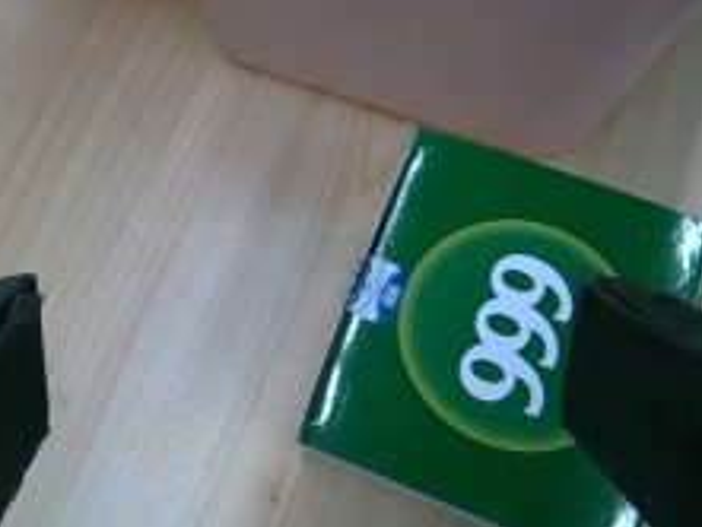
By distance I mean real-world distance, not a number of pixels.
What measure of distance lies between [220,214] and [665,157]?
0.527 ft

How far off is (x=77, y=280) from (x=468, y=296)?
0.15m

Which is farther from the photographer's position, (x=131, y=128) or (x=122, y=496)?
(x=131, y=128)

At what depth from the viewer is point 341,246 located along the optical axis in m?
0.25

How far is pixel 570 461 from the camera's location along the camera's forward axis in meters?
0.16

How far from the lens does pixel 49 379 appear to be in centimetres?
23.0

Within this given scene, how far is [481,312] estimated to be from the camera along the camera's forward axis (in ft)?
0.55

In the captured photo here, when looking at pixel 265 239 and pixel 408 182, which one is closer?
pixel 408 182

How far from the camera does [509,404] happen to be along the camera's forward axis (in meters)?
0.16

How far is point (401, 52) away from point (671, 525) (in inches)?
7.04

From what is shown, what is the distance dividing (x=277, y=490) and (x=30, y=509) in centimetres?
8.4

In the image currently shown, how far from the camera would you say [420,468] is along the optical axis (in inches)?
6.15

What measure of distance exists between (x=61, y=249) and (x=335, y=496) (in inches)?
5.19

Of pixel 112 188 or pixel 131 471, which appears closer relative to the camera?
pixel 131 471

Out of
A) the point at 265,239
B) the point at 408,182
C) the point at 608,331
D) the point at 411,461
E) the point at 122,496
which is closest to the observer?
the point at 608,331

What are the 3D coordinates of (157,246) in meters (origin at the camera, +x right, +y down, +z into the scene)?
(-0.071, -0.006, 0.247)

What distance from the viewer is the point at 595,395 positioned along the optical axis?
0.316 ft

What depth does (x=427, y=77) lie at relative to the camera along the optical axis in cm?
23.9

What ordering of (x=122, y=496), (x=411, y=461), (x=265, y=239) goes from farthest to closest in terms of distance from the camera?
(x=265, y=239) → (x=122, y=496) → (x=411, y=461)

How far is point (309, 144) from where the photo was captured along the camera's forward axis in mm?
262

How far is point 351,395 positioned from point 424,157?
0.206 ft

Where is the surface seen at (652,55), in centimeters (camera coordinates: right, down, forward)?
(8.1, -5.7, 20.6)

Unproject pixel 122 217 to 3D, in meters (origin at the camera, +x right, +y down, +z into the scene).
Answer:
(-0.086, -0.017, 0.249)
